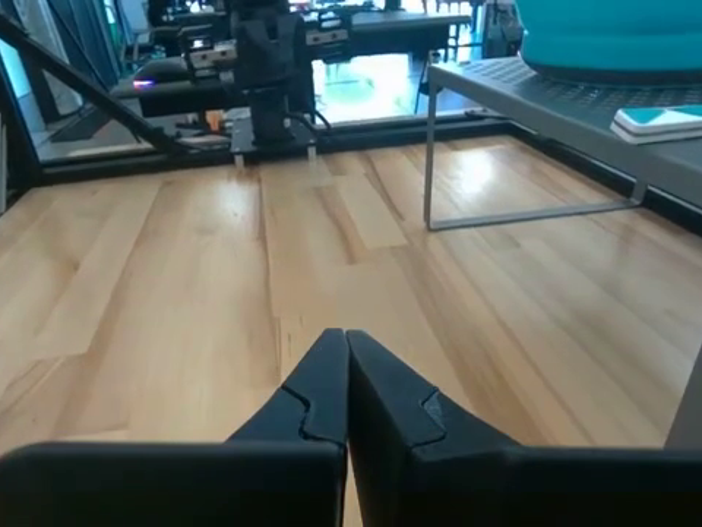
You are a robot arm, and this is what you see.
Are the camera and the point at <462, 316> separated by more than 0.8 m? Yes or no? no
